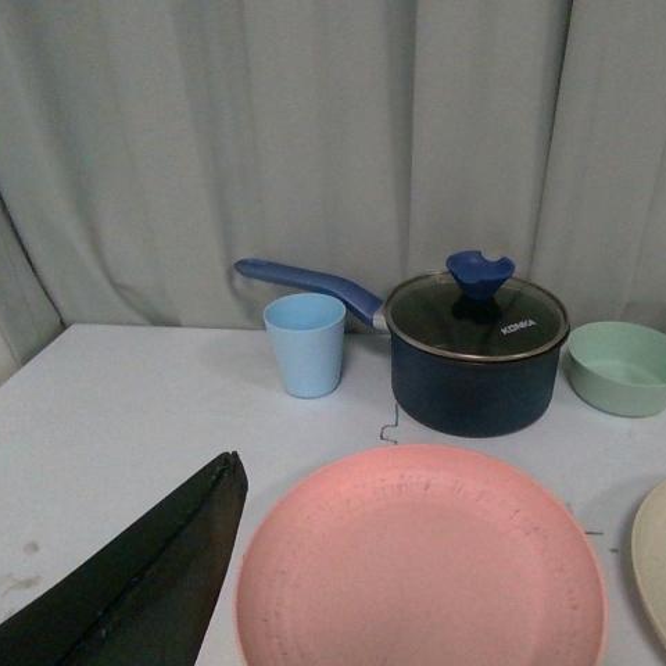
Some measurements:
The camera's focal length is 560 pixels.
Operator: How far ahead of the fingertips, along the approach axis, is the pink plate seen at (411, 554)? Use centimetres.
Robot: 18.3
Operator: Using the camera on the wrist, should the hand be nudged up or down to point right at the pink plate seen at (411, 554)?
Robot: down
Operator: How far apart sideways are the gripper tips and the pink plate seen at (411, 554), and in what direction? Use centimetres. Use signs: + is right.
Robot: -0.7
